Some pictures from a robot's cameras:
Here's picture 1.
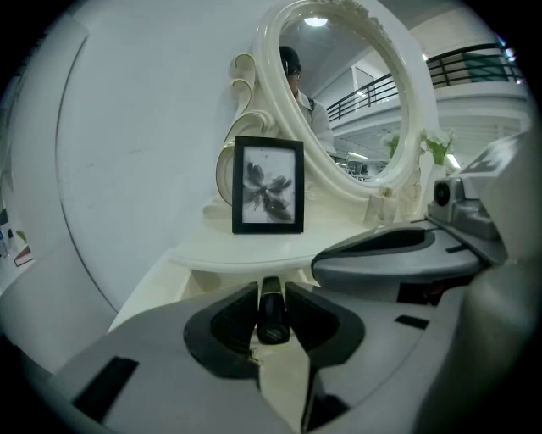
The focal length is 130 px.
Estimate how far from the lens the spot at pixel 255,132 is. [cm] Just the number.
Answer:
20.4
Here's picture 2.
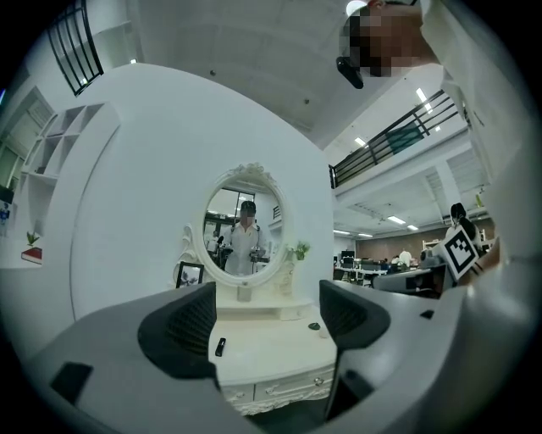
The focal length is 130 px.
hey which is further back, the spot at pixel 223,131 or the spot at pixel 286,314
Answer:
spot at pixel 223,131
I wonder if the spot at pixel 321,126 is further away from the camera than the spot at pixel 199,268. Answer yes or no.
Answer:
Yes.
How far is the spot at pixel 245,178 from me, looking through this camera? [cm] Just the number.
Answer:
76.3
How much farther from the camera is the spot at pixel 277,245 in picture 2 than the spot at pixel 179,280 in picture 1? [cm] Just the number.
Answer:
63.5
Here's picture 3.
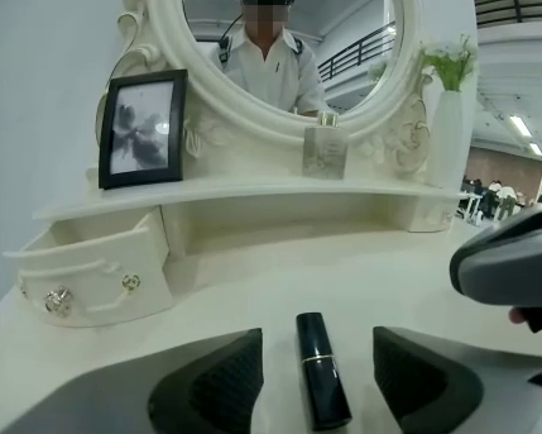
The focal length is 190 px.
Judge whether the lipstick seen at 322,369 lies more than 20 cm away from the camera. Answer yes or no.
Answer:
No.
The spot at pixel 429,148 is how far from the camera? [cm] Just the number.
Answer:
31.9
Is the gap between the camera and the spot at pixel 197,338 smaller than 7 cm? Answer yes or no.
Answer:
No.
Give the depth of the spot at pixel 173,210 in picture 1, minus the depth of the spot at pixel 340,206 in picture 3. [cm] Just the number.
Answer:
-10.3
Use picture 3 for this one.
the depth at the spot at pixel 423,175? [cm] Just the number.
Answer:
37.3
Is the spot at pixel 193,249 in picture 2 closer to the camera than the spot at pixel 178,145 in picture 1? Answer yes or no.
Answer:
No.
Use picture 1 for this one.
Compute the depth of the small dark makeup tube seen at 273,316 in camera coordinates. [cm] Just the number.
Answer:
8.5
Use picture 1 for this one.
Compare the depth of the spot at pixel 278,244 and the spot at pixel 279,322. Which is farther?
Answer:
spot at pixel 278,244
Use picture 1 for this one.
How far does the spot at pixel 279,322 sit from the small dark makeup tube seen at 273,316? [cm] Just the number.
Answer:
0.8
